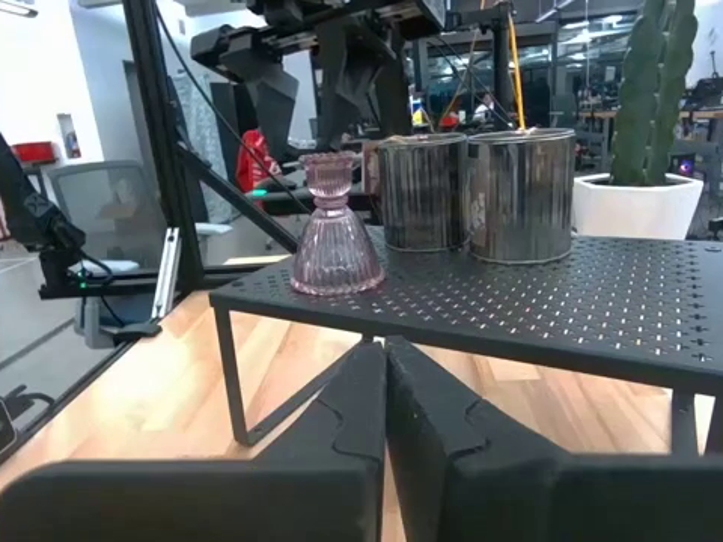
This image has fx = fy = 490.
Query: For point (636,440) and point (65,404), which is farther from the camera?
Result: Looks like point (65,404).
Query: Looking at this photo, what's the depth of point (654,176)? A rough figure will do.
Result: Point (654,176) sits about 24 inches away.
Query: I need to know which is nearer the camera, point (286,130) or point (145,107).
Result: Point (286,130) sits closer.
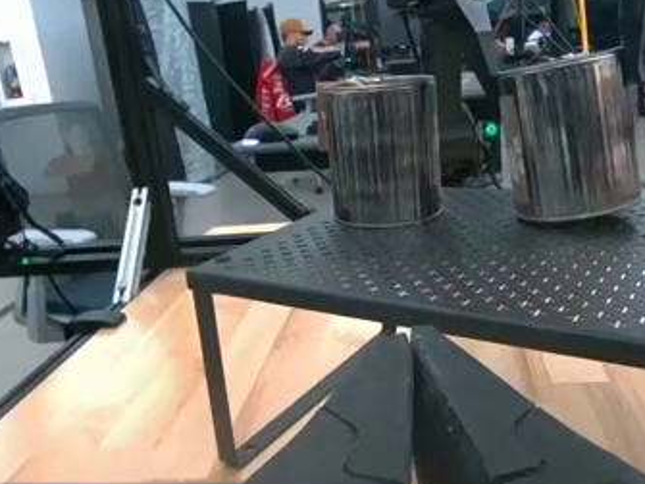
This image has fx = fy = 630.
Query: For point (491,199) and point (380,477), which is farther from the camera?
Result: Looks like point (491,199).
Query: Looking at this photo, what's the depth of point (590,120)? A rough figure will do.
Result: Point (590,120) sits about 13 inches away.
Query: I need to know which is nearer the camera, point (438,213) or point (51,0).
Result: Point (438,213) sits closer.
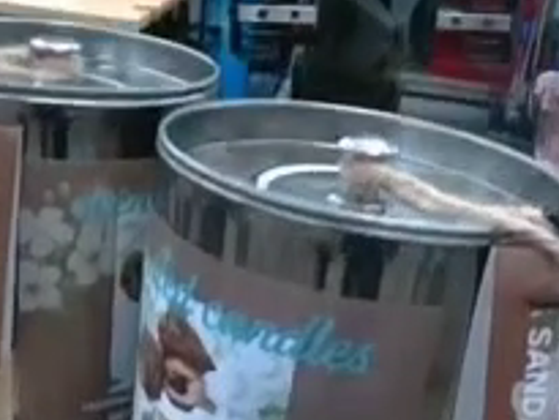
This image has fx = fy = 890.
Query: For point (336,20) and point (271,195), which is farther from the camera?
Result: Looks like point (336,20).
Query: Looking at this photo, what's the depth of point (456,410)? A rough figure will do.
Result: Point (456,410) sits about 5 inches away.
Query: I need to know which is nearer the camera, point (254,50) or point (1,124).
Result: Point (1,124) sits closer.
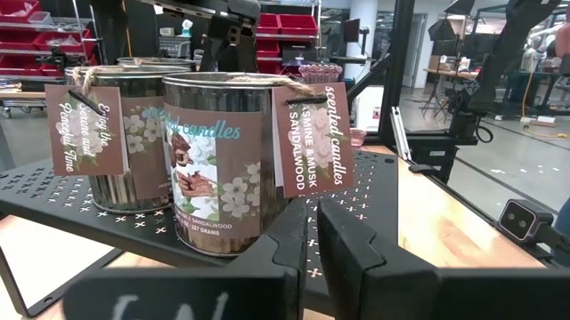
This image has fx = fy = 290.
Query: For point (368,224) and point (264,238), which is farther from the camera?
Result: Looks like point (368,224).
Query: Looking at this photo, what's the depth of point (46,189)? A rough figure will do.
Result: Point (46,189) sits about 9 inches away.
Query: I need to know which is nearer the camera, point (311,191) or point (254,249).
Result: Point (254,249) sits closer.
